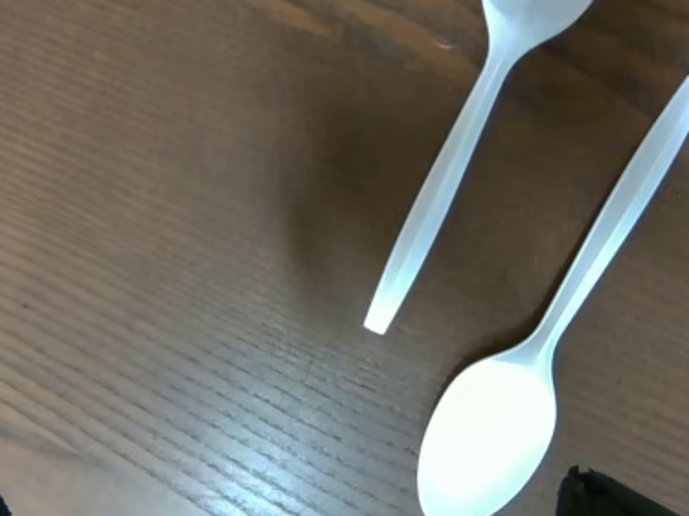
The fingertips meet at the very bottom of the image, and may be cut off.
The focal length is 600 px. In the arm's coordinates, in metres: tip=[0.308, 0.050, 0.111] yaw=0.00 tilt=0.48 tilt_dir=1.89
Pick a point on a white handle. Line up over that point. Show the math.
White handle: pixel (642, 179)
Where the gripper would land: (323, 387)
Offset right in the image: about 0.105 m
Offset up in the image: about 0.072 m
Image right, in the arm's axes = (cos(yaw), sin(yaw)) = (cos(0.00), sin(0.00)) = (1.000, 0.000)
Image up, in the arm's axes = (-sin(yaw), cos(yaw)) = (0.000, 1.000)
Move = offset right * image right + offset up * image up = 0.105 * (1.000, 0.000) + 0.072 * (0.000, 1.000) = (0.105, 0.072) m
Target = tip + move = (0.308, 0.050) + (0.105, 0.072) = (0.413, 0.122) m
Length of the move = sqrt(0.105^2 + 0.072^2) = 0.127 m
Lined up to begin with (within 0.02 m)? 0.127 >= 0.02, so no
